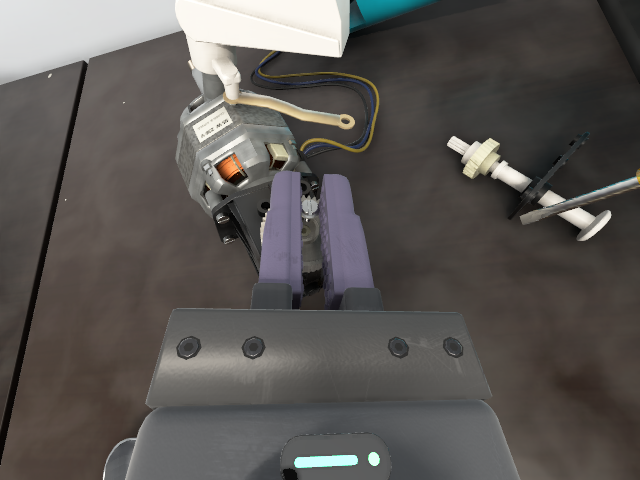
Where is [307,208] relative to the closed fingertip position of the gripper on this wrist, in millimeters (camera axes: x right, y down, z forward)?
(-1, 9, -2)

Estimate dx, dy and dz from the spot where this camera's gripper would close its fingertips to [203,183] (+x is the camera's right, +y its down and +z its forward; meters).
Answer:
(-0.064, -0.012, 0.052)

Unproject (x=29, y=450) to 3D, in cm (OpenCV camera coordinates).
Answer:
(-21.3, 15.4, 22.6)

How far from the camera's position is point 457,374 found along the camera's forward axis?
0.066m

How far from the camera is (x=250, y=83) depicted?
0.933 ft

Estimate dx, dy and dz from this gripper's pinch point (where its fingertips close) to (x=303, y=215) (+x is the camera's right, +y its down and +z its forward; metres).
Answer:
(-0.003, 0.012, -0.001)

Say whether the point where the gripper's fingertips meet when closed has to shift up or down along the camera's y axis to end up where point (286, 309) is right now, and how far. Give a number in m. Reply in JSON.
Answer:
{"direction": "down", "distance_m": 0.040}

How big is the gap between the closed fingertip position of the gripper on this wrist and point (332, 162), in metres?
0.119

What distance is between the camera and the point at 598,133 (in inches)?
7.94

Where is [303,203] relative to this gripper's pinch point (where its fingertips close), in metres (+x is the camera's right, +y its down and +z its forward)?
(-0.003, 0.007, -0.001)

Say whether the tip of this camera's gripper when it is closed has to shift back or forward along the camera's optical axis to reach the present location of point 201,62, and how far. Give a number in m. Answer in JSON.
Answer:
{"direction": "forward", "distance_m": 0.037}

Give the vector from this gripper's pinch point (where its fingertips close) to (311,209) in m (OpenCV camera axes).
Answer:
(0.001, 0.009, -0.002)

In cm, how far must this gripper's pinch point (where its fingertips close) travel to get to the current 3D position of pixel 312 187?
6.3

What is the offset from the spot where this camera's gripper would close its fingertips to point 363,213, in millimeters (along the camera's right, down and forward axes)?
(35, 3, 93)

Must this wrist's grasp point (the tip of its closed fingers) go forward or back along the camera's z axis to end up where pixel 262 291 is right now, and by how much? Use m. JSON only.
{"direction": "back", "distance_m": 0.047}

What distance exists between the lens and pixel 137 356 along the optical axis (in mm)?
228

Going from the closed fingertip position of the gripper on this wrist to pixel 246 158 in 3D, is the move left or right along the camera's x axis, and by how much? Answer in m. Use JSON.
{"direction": "left", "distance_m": 0.036}
